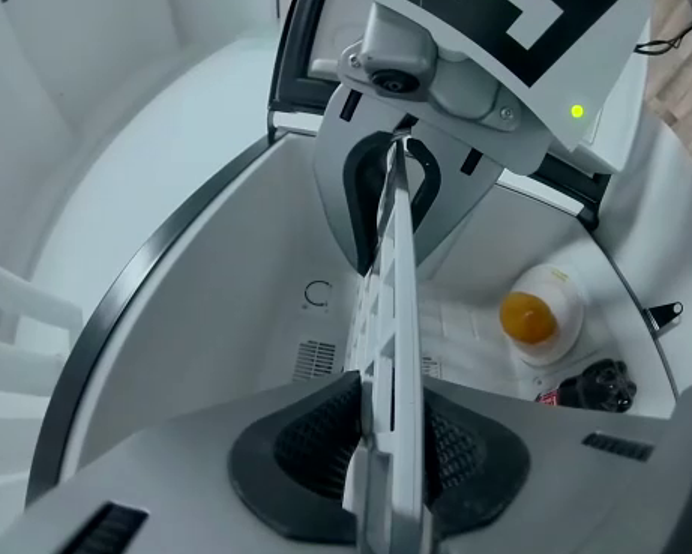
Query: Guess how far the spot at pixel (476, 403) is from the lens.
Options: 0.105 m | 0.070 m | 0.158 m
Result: 0.070 m
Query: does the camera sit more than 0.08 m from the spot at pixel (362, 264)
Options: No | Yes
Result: Yes
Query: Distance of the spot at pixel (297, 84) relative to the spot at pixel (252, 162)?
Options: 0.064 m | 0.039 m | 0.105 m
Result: 0.105 m
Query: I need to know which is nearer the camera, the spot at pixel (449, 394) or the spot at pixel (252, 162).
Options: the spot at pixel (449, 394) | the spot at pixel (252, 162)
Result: the spot at pixel (449, 394)
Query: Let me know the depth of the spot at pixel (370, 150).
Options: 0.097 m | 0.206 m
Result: 0.097 m
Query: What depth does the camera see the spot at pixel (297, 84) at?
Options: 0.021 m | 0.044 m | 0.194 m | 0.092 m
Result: 0.194 m
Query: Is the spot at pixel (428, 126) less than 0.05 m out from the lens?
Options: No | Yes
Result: No
